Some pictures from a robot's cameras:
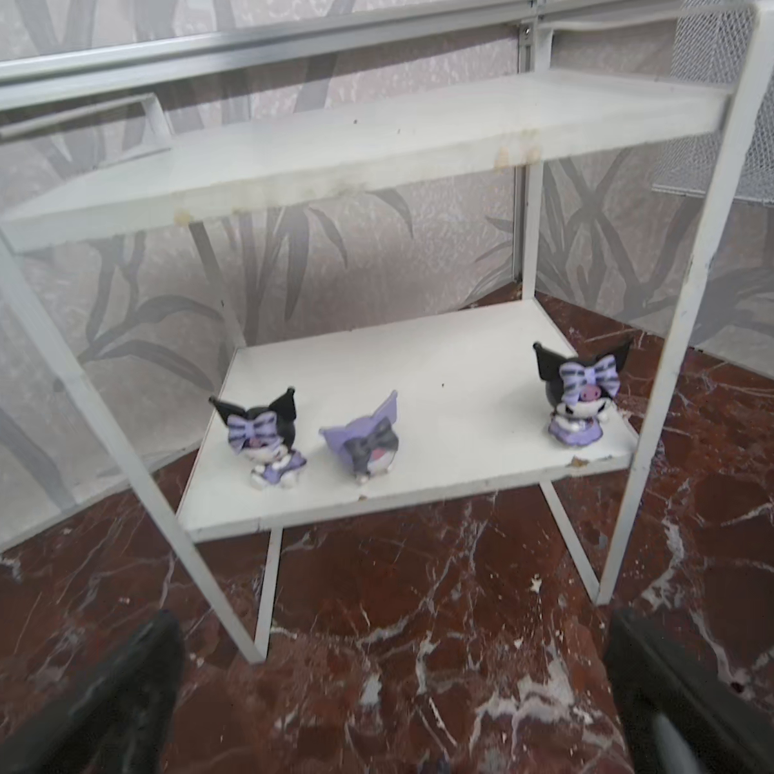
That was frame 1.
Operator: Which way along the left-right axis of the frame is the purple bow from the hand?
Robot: right
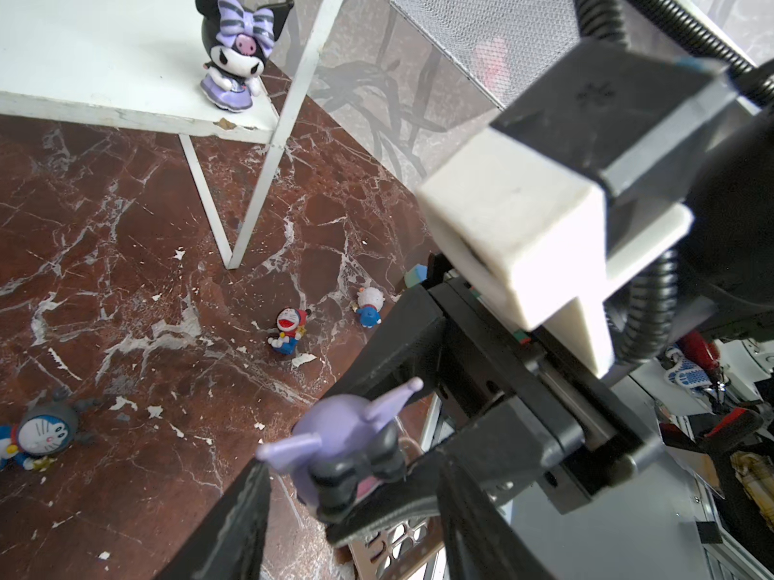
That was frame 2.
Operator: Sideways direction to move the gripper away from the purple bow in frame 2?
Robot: right
